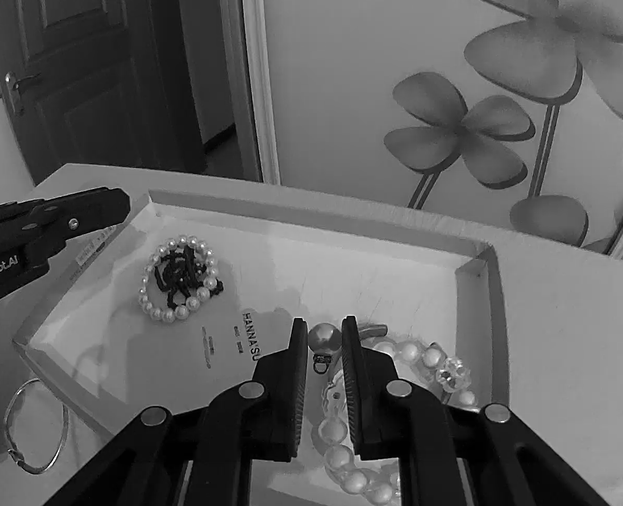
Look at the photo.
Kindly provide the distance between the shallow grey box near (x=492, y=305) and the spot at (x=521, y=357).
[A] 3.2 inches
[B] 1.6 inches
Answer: [B]
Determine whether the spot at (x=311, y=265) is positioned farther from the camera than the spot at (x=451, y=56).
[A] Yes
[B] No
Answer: [B]
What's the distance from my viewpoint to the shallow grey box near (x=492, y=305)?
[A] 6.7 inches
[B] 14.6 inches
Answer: [A]
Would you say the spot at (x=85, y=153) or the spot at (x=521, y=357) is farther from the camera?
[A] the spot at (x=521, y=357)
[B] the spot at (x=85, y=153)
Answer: [B]
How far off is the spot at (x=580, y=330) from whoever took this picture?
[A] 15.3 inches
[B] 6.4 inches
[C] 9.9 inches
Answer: [B]
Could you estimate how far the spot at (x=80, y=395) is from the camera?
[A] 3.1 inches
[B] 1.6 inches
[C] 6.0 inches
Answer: [C]
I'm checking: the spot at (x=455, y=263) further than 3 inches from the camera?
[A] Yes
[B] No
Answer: [A]
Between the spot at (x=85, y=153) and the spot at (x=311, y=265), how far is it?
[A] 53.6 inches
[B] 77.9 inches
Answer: [A]
